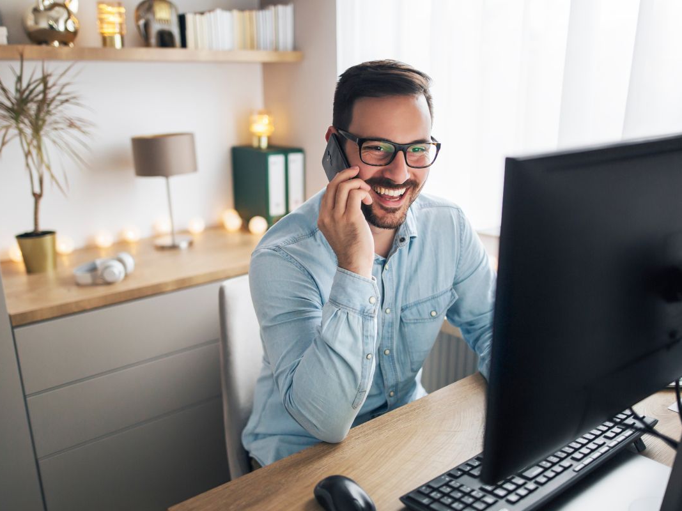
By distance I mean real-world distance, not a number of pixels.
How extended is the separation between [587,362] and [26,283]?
1844 millimetres

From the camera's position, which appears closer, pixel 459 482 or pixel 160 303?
pixel 459 482

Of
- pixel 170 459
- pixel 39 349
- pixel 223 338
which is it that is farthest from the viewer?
pixel 170 459

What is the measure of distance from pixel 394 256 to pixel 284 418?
1.40 ft

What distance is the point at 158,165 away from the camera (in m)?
2.21

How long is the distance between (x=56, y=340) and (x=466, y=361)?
4.52ft

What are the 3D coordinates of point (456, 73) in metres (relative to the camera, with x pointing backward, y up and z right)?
(-1.98, 0.63, 0.40)

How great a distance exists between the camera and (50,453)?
5.86 ft

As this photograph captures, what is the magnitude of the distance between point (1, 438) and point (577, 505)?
1.59 m

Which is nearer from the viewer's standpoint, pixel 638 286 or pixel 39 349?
pixel 638 286

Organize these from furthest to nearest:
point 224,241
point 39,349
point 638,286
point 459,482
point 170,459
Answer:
point 224,241 > point 170,459 > point 39,349 > point 459,482 > point 638,286

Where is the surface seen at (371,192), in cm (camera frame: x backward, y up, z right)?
(-122, 13, 7)

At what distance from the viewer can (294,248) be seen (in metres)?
1.19

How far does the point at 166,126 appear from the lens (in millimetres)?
2491

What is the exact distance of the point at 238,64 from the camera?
2653mm

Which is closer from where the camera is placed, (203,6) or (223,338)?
(223,338)

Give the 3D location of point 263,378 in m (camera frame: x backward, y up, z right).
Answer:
(-1.27, -0.27, -0.17)

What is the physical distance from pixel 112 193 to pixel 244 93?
0.78m

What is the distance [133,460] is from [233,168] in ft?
4.51

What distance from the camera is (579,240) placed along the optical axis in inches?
22.0

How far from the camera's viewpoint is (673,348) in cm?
74

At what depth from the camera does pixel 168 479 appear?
6.81 ft

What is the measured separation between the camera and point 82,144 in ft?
7.46
